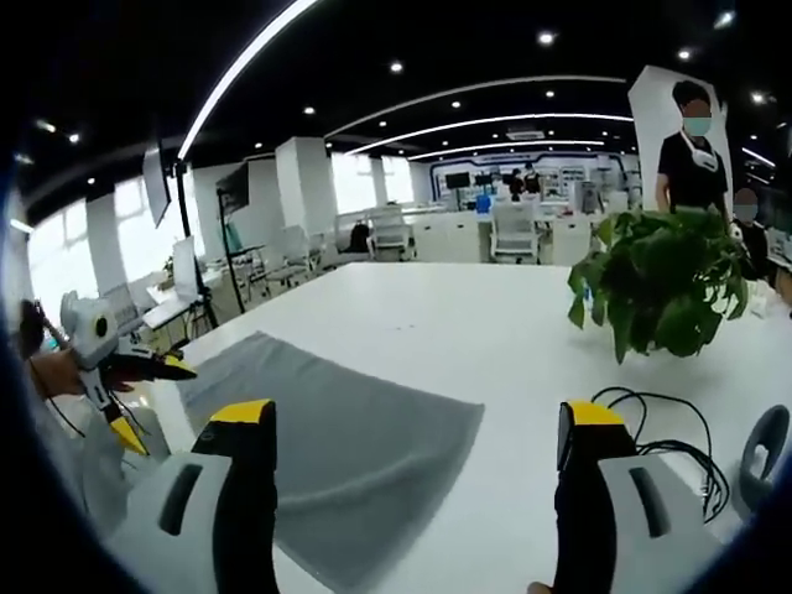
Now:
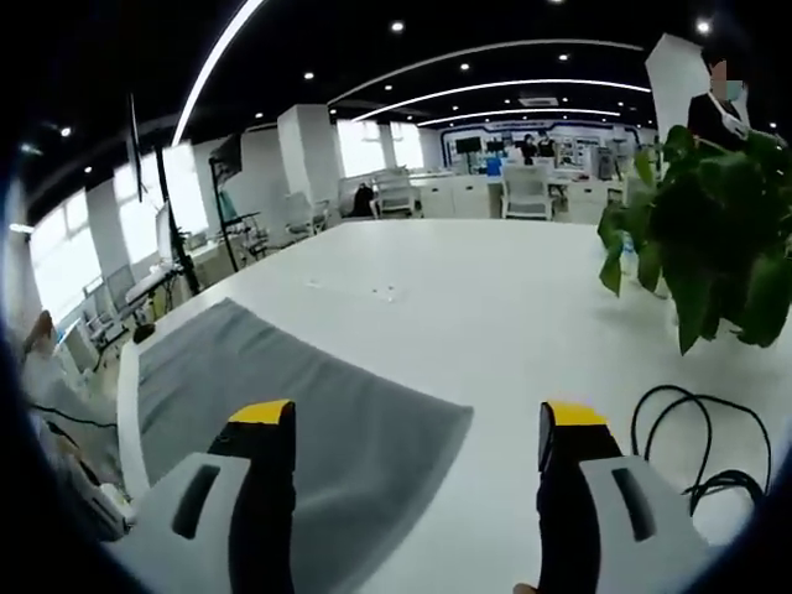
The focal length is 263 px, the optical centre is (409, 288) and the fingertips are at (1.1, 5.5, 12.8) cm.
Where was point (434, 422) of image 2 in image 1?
[449, 419]
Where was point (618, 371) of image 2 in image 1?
[578, 380]
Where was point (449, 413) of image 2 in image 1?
[462, 410]
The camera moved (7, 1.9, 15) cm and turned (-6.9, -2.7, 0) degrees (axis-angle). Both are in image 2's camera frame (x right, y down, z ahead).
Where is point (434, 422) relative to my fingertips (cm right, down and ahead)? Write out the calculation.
Match in image 1: (449, 419)
Lens distortion: too large to triangulate
Estimated depth ≈ 22.9 cm
Right of the camera ≈ 2.5 cm
Down from the camera ≈ 13.0 cm
Offset = (right, down, depth) − fingertips = (2.5, 13.0, 22.9) − (1.1, 5.5, 12.8) = (1.4, 7.5, 10.1) cm
Is that point where the fingertips would close? no
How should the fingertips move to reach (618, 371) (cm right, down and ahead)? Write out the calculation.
Match in image 1: (578, 380)
Lens distortion: too large to triangulate
Estimated depth ≈ 22.0 cm
Right of the camera ≈ 24.1 cm
Down from the camera ≈ 9.7 cm
Offset = (right, down, depth) − fingertips = (24.1, 9.7, 22.0) − (1.1, 5.5, 12.8) = (23.0, 4.2, 9.2) cm
Is that point where the fingertips would close? no
